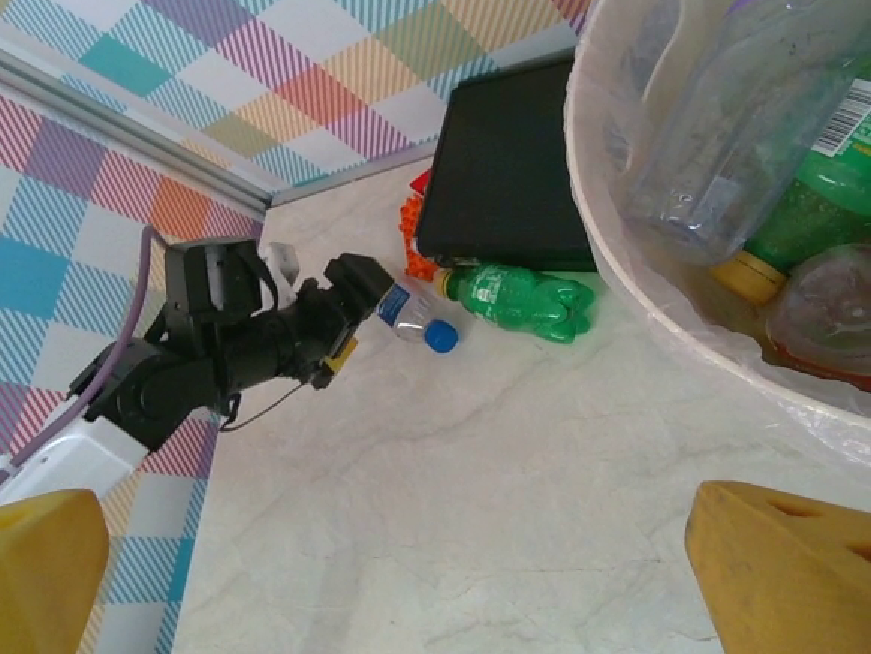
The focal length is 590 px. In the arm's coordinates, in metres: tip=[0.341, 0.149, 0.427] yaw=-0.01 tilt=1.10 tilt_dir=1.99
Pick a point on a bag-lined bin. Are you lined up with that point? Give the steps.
Bag-lined bin: at (590, 175)
Spot straight below the gripper: (803, 577)
Error right in the picture ≈ 0.008 m (measured parallel to the ground, though from here the point appears left of the landing spot)
Error up in the picture ≈ 0.138 m
Picture right, in the arm's axes = (cos(yaw), sin(yaw)) = (cos(-0.01), sin(-0.01)) = (1.000, -0.010)
Picture up, in the arm's axes = (-sin(yaw), cos(yaw)) = (0.010, 1.000)
Move = error right × picture right + error up × picture up = 0.008 × (1.000, -0.010) + 0.138 × (0.010, 1.000) = (0.009, 0.138) m
Target = tip + move = (0.341, 0.149) + (0.009, 0.138) = (0.350, 0.287) m
Distance to move = √(0.009² + 0.138²) = 0.138 m
Lined up (within 0.02 m)? 0.138 ≥ 0.02, so no
